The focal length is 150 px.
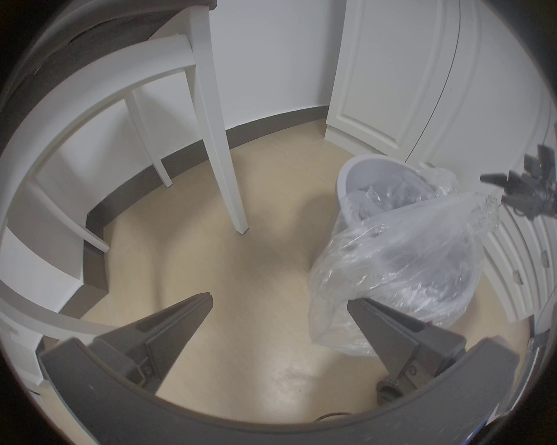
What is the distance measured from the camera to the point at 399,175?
0.656 feet

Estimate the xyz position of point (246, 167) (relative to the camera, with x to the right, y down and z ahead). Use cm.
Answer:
(-12.2, -21.2, 54.4)

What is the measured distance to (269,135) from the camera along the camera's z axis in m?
0.70

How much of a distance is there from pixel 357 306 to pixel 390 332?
0.03 m

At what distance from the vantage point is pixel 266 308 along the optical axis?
29.1 cm

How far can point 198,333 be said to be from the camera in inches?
9.84

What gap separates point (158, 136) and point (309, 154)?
584mm

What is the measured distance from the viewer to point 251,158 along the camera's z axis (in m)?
0.58

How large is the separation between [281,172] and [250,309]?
0.45m

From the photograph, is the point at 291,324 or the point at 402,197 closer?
the point at 402,197

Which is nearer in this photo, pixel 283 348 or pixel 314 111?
pixel 283 348

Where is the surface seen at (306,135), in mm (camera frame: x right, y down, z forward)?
(145, -461, 714)

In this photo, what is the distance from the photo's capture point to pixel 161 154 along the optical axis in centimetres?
41.9

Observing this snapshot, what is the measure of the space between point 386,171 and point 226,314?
407 millimetres

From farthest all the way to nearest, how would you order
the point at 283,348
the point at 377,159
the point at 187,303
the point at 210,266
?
the point at 210,266 > the point at 283,348 > the point at 377,159 > the point at 187,303

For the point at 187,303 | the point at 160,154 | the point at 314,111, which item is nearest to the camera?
the point at 187,303

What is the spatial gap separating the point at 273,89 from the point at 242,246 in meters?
0.68

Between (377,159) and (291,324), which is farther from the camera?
(291,324)

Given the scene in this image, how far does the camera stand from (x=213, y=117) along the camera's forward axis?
154 millimetres

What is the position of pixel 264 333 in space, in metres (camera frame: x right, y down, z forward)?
(-0.029, 0.222, 0.261)

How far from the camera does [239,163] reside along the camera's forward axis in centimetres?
55.9

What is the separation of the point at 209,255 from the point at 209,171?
1.121 feet

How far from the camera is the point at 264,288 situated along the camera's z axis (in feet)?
1.04
